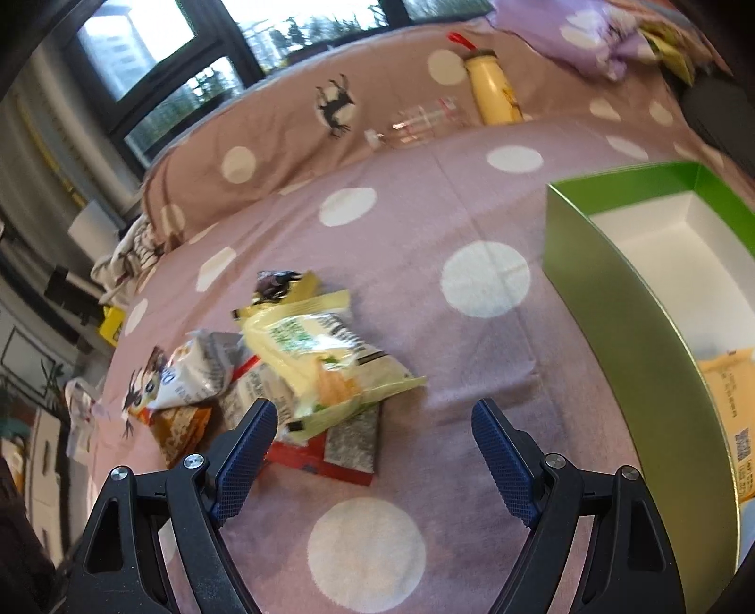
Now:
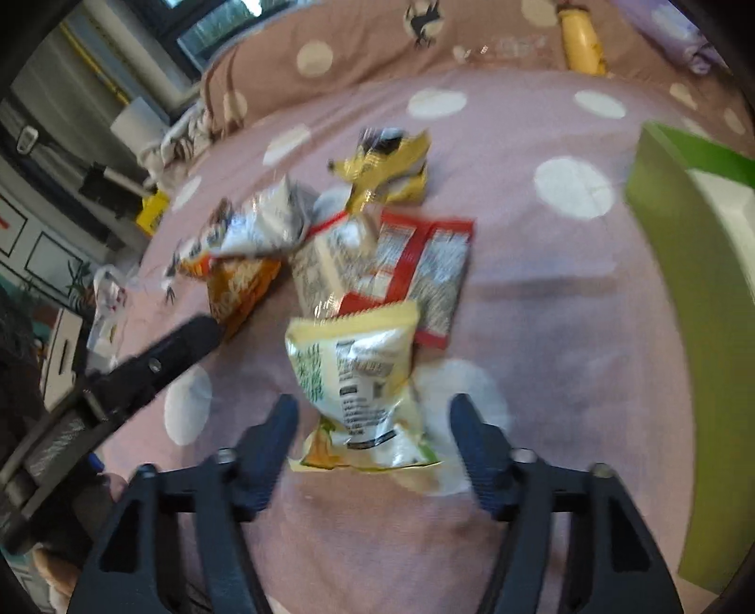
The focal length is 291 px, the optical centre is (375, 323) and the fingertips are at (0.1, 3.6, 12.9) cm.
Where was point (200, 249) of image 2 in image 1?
[141, 398]
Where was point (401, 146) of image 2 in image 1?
[290, 288]
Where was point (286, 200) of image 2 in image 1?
[202, 357]
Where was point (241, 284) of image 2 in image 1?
[181, 430]
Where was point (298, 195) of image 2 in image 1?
[216, 345]
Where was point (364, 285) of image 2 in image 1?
[285, 435]
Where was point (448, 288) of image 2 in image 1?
[366, 427]
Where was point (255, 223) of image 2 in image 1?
[182, 377]
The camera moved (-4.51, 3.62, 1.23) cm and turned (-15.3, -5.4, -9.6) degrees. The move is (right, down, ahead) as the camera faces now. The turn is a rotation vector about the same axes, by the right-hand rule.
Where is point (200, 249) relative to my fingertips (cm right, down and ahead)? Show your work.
Same point in image 1: (141, 398)
Lens distortion: too large to triangulate
Depth by eye ≈ 18.5 cm
Right of the camera ≈ -13.2 cm
Down from the camera ≈ -5.6 cm
Offset = (right, down, depth) - fingertips = (-13.2, -5.6, 18.5) - (0.1, 3.6, 12.9) = (-13.3, -9.2, 5.6) cm
Is that point where the fingertips would close? no
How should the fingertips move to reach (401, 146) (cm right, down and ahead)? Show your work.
Same point in image 1: (290, 288)
Lens distortion: too large to triangulate
Depth by eye ≈ 16.0 cm
Right of the camera ≈ 1.6 cm
Down from the camera ≈ -11.2 cm
Offset = (right, down, depth) - fingertips = (1.6, -11.2, 16.0) - (0.1, 3.6, 12.9) = (1.5, -14.8, 3.1) cm
Is that point where the fingertips would close? no
